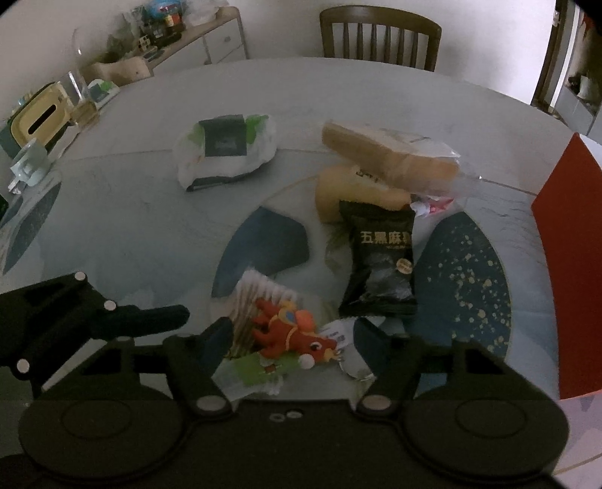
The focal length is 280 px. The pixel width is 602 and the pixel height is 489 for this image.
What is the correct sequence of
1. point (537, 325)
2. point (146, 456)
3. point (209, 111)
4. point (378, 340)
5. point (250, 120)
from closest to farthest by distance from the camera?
point (146, 456) → point (378, 340) → point (537, 325) → point (250, 120) → point (209, 111)

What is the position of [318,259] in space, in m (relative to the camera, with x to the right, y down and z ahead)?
(0.012, -0.003, 0.212)

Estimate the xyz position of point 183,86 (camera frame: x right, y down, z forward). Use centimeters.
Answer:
(-23.2, -34.5, 43.2)

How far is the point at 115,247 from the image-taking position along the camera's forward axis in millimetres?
253

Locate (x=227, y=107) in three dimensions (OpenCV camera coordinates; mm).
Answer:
(-110, -230, 359)

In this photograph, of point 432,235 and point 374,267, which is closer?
point 374,267

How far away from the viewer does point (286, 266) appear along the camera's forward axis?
0.212 meters

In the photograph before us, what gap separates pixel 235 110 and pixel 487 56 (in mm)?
961

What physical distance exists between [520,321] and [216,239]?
27.0 centimetres

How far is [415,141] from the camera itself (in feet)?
0.615

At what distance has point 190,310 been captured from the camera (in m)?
0.208

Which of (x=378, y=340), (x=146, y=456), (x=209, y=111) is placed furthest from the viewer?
(x=209, y=111)

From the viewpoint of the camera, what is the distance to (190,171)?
0.258 metres

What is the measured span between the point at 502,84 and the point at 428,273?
107.6cm

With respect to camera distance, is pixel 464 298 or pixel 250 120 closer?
pixel 464 298

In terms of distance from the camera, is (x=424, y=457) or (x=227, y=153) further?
(x=227, y=153)

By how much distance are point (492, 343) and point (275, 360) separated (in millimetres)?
153

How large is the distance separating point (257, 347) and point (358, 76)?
414 mm

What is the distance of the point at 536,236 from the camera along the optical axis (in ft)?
0.669

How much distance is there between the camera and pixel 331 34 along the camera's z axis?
2.390ft

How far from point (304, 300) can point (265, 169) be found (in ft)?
0.489

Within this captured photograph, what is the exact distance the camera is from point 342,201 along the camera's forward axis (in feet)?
0.626

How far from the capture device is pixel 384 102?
12.74 inches
